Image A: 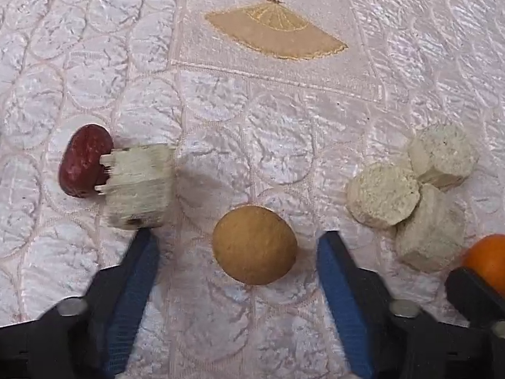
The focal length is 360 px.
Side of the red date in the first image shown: left.
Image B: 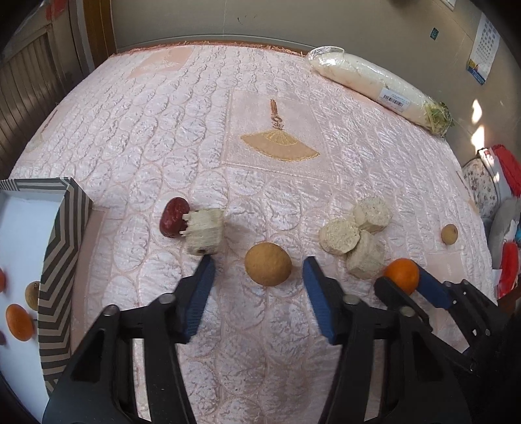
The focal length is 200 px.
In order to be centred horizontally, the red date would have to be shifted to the right.
